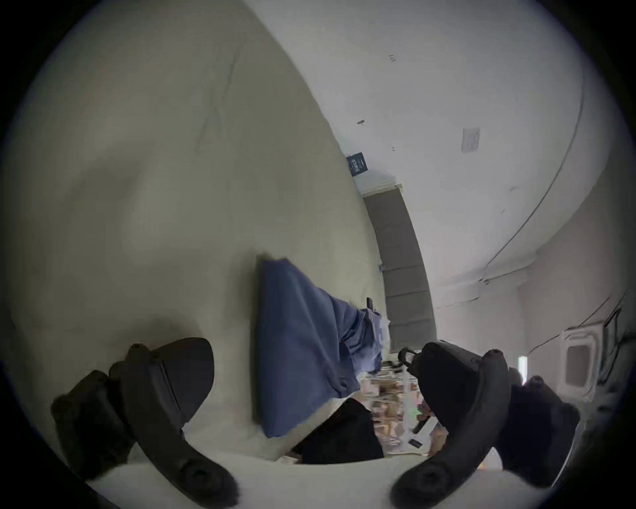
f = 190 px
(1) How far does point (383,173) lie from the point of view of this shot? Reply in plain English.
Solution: Maybe 1.27 m.
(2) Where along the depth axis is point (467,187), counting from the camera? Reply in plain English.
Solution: Looks like 1.31 m.
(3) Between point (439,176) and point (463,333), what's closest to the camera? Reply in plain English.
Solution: Point (439,176) is closest.
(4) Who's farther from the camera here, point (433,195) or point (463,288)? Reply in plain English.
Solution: Point (463,288), by depth.
